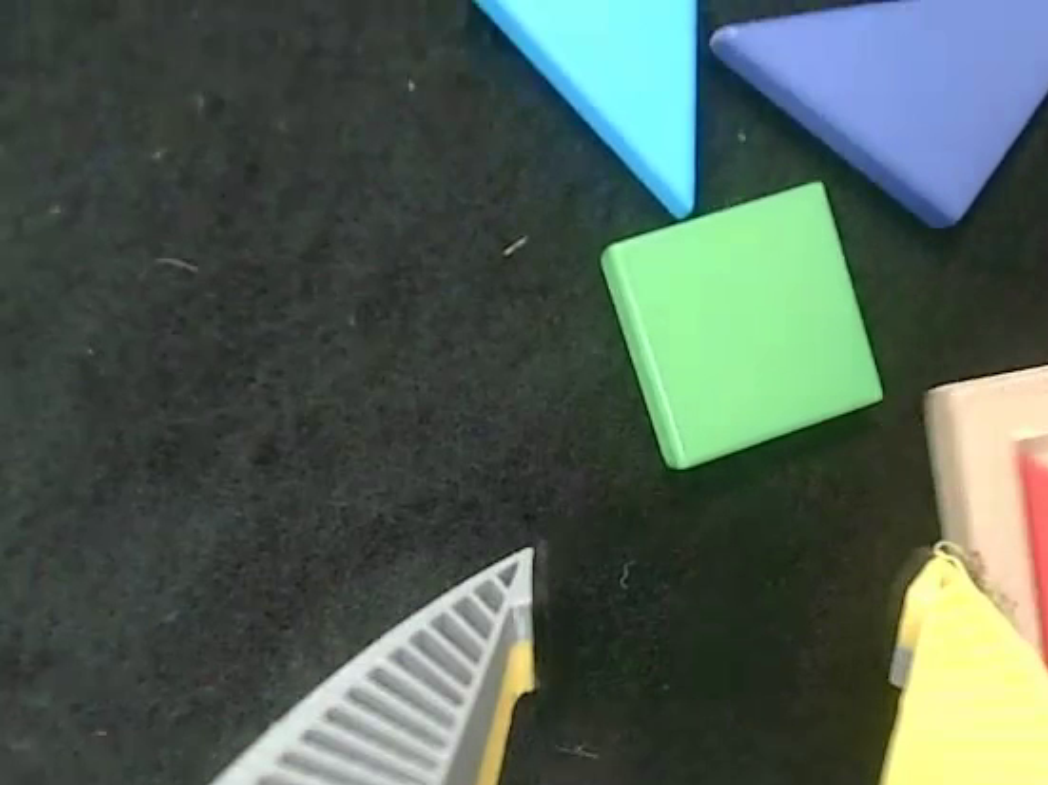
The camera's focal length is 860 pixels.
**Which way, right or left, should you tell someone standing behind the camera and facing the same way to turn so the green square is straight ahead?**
right

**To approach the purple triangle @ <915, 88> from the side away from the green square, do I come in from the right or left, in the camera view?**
right

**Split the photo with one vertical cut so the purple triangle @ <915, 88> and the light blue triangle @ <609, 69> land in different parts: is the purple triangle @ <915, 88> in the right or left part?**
right

